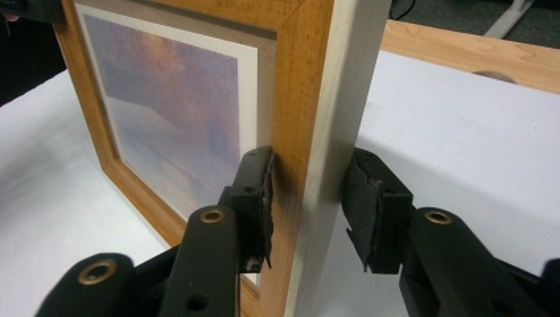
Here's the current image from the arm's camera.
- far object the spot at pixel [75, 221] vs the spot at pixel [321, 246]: the spot at pixel [75, 221]
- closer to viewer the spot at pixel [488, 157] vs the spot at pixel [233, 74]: the spot at pixel [233, 74]
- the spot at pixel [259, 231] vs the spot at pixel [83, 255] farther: the spot at pixel [83, 255]
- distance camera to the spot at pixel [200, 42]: 112 mm
